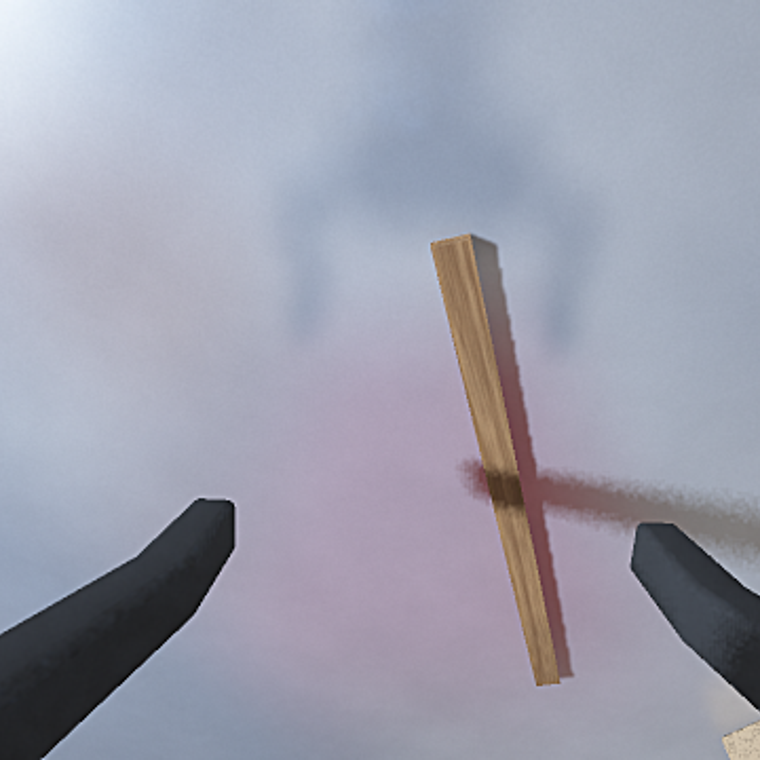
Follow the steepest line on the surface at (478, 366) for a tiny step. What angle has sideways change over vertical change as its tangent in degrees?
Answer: 90
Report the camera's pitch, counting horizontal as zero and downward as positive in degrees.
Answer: 59
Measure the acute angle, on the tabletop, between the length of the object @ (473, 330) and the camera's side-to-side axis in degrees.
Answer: 74
